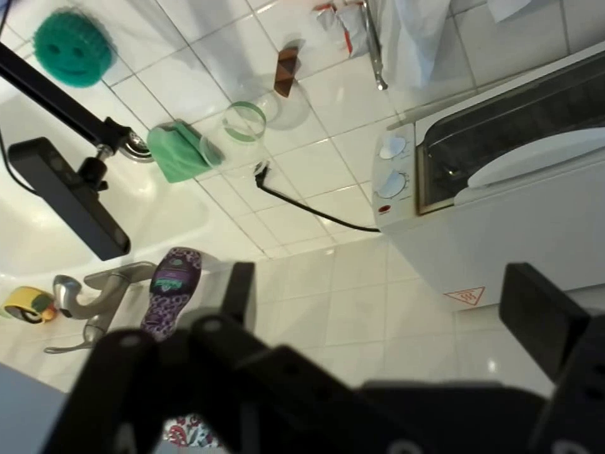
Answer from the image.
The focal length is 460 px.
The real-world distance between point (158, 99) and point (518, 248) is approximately 0.57 m.
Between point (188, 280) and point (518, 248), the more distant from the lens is point (188, 280).
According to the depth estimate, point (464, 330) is 0.71 m from the camera.
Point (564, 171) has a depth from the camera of 0.47 m.
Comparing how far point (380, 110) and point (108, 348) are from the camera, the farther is point (380, 110).
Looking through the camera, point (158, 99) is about 0.74 m away.
